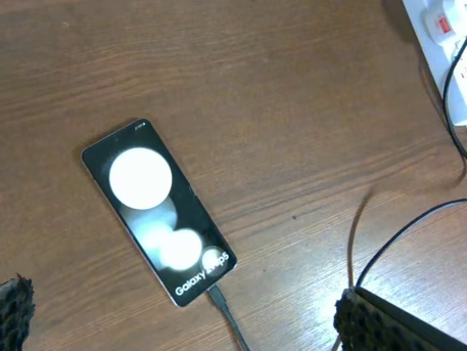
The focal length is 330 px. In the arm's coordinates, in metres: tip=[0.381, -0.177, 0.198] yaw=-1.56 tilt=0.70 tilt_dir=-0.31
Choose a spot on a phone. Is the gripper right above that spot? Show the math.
Phone: pixel (140, 178)
Where the gripper would land: (129, 267)
Offset right in the image ≈ 0.006 m
Offset up in the image ≈ 0.080 m
Image right, in the arm's axes = (cos(yaw), sin(yaw)) = (cos(-1.56), sin(-1.56)) = (0.011, -1.000)
Image up, in the arm's axes = (-sin(yaw), cos(yaw)) = (1.000, 0.011)
Move = offset right × image right + offset up × image up = 0.006 × (0.011, -1.000) + 0.080 × (1.000, 0.011) = (0.080, -0.005) m
Target = tip + move = (0.381, -0.177) + (0.080, -0.005) = (0.461, -0.182) m
Length of the move = √(0.080² + (-0.005)²) = 0.080 m
Lined up (within 0.02 m)? 0.080 ≥ 0.02, so no
